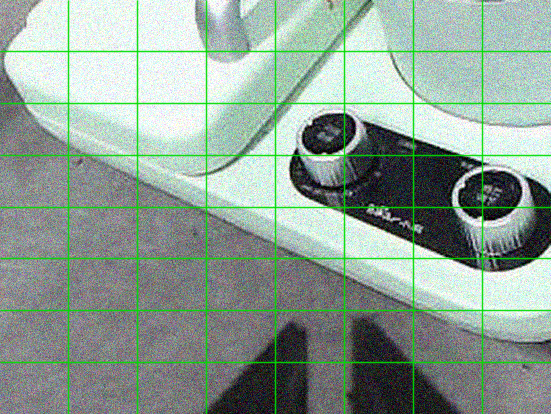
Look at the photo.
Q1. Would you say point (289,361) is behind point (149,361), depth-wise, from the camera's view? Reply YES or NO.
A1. NO

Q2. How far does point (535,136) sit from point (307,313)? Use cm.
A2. 14.2 cm

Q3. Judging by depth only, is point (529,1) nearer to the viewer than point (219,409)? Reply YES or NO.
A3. NO

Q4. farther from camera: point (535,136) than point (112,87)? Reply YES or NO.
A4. NO

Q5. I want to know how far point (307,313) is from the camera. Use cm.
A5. 46.8 cm

